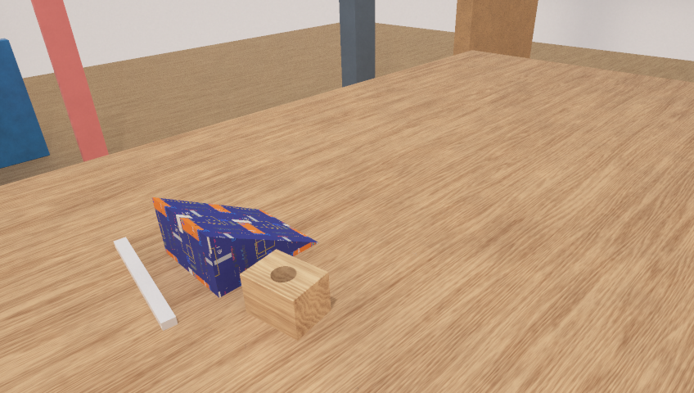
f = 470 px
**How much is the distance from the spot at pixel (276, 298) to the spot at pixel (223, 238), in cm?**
approximately 8.5 cm

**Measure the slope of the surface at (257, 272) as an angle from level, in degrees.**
approximately 0°

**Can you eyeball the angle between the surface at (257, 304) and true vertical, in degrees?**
approximately 0°

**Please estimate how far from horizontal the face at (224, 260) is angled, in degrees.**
approximately 90°

